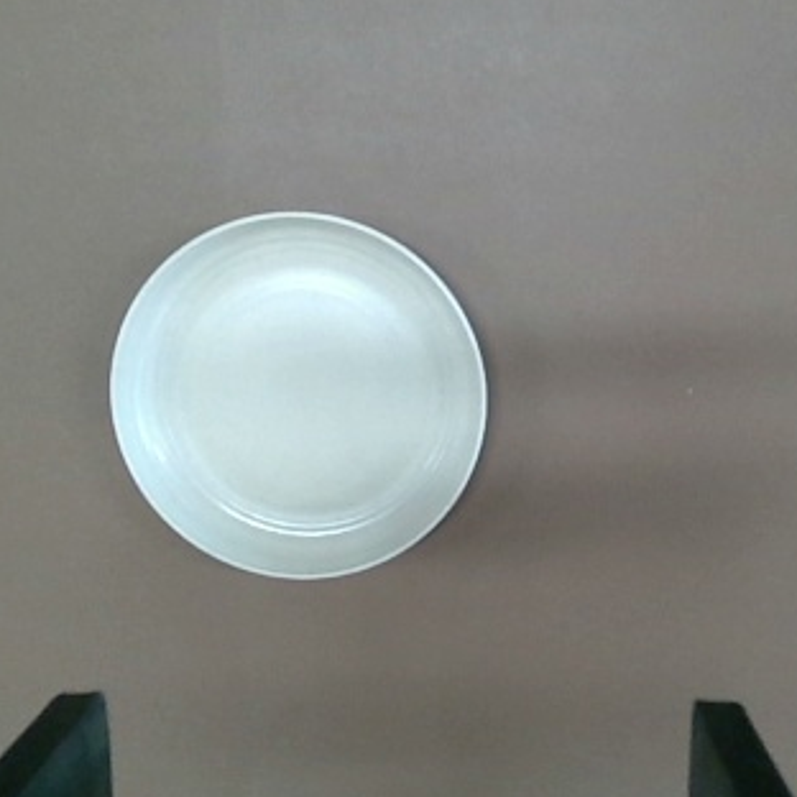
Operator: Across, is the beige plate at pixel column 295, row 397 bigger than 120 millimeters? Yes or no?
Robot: yes
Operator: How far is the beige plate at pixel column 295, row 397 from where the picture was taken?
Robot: I'd say 542 millimeters.
